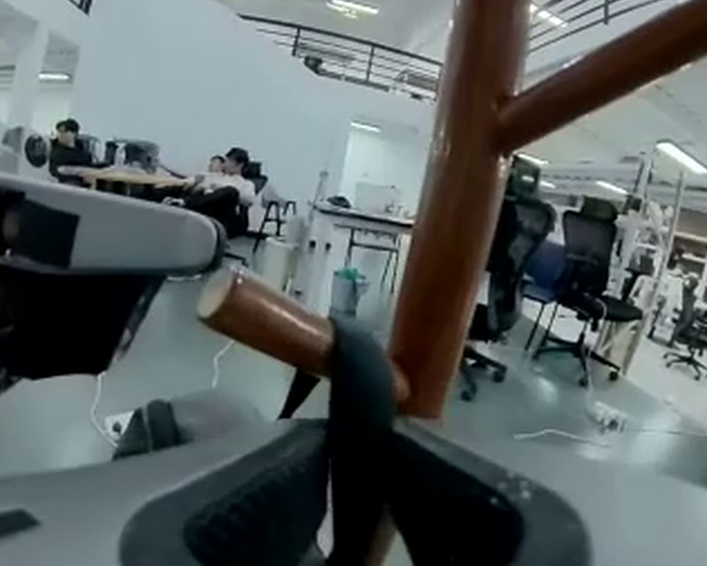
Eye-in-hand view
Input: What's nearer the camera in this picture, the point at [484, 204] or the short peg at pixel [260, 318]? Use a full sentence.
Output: Out of the point at [484, 204] and the short peg at pixel [260, 318], closest to the camera is the short peg at pixel [260, 318].
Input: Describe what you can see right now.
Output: A brown wooden stand with a dark strap hanging on its peg is close to the camera, with a large office behind it containing chairs, tables and seated people.
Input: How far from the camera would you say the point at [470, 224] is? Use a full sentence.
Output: The point at [470, 224] is at a depth of 118 mm.
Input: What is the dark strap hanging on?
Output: The dark strap is hanging on the short brown peg that sticks out from the upright pole.
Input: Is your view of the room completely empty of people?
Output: No, it isn't.
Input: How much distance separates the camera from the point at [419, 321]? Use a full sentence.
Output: The camera sees the point at [419, 321] at a depth of 126 mm.
